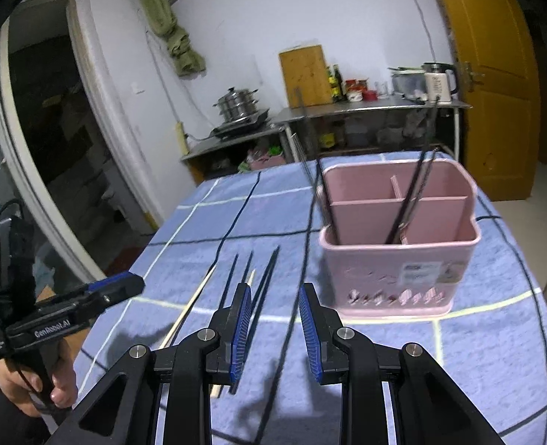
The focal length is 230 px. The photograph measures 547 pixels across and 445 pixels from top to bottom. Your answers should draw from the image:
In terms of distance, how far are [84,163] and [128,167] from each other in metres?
2.232

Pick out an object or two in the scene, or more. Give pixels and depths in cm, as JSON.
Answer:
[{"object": "loose chopsticks", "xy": [264, 282], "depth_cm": 31.9}]

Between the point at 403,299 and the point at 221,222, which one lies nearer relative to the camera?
the point at 403,299

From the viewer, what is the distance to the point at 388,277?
7.21 inches

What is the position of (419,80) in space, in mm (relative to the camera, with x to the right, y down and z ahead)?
(867, -861, 966)

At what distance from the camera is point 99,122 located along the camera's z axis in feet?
3.362

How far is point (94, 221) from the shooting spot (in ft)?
9.291

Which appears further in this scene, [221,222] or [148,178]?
[148,178]

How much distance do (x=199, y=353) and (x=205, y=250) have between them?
37.4 cm

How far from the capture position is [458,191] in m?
0.170

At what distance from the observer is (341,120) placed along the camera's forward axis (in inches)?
54.89

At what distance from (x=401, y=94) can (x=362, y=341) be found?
62.12 inches

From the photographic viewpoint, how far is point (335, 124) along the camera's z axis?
1.416 metres

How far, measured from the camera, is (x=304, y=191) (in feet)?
1.610

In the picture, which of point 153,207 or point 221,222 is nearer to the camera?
point 221,222

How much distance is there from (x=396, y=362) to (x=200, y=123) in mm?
1861

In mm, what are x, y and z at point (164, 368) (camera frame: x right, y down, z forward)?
(-37, 49, 60)

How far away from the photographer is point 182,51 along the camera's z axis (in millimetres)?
1260
